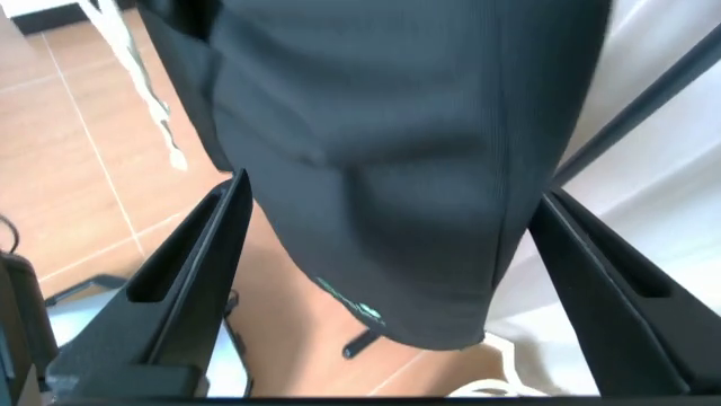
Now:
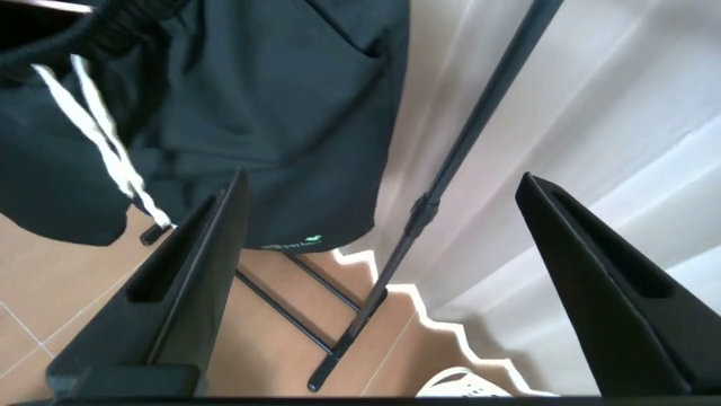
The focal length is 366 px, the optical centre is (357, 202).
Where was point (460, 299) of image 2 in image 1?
[520, 320]
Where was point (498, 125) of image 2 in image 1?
[631, 141]
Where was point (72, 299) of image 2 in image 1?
[165, 206]
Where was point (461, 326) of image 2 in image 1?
[512, 345]
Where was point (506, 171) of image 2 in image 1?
[620, 196]
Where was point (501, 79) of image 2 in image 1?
[681, 69]
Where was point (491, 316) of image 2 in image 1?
[548, 347]
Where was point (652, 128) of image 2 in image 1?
out of view
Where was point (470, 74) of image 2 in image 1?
[616, 77]
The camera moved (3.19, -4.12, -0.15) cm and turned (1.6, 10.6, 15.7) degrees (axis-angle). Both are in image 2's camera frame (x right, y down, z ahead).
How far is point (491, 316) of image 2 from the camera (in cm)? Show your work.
Match in image 1: (548, 347)
Lens distortion: small
Corrected for the turn = (548, 347) rotated by (-1.6, -10.6, -15.7) degrees = (501, 302)
Shift in y = 302 − 316 = -14 px
Pixels from centre = 302 − 202 = 100 px
Depth = (focal length × move down − pixels from centre × move ahead) ÷ shift = (366 × (-4.12) − 100 × (-0.15)) ÷ (-14) = (-1507.92 − (-15)) ÷ (-14) = -1492.92 ÷ (-14) = 106.6 cm
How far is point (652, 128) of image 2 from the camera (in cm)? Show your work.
Match in image 1: out of view, so can't triangulate
Depth ≈ 45.9 cm
